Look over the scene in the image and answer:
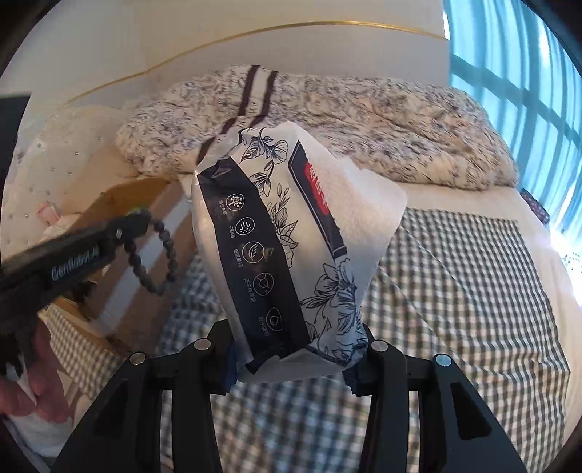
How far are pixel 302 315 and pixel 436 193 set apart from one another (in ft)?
1.717

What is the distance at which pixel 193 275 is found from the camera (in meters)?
0.342

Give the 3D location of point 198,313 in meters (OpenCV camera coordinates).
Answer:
(-0.131, 0.097, 0.288)

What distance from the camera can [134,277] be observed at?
219 millimetres

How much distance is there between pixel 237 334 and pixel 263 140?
0.252 feet

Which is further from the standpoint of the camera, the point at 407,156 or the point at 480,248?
the point at 407,156

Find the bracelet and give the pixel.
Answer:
(164,255)

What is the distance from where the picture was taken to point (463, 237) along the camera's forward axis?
32.9cm

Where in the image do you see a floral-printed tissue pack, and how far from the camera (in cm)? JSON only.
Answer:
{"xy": [287, 247], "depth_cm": 7.4}

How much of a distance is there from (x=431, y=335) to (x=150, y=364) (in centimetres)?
28.0

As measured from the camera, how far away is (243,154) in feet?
0.275

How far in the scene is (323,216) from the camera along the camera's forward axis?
76 millimetres

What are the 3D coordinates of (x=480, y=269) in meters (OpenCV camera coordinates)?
(0.317, 0.042, 0.274)

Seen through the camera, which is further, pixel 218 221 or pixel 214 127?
pixel 214 127

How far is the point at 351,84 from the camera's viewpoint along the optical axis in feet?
2.192

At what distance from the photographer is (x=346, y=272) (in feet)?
0.246

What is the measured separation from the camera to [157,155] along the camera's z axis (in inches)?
27.31

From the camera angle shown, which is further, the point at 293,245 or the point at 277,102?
the point at 277,102

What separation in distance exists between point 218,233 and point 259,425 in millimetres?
206
